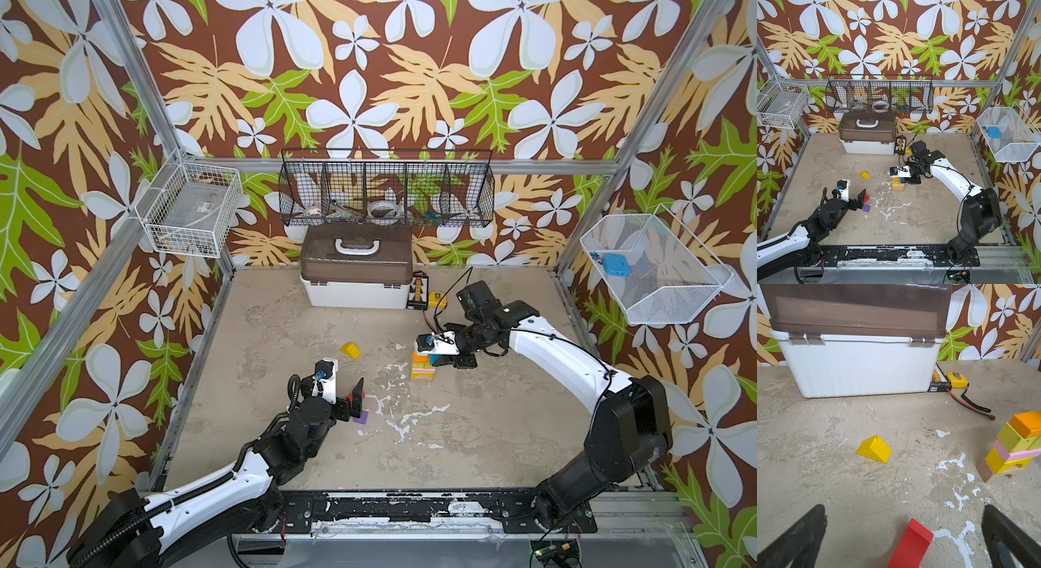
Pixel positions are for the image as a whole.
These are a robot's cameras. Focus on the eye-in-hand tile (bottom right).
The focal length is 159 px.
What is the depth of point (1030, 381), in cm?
55.8
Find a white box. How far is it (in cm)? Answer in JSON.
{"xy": [859, 367], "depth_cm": 33.7}
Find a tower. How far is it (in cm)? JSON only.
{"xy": [1019, 444], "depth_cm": 20.5}
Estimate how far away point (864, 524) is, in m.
0.208
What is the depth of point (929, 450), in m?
0.303
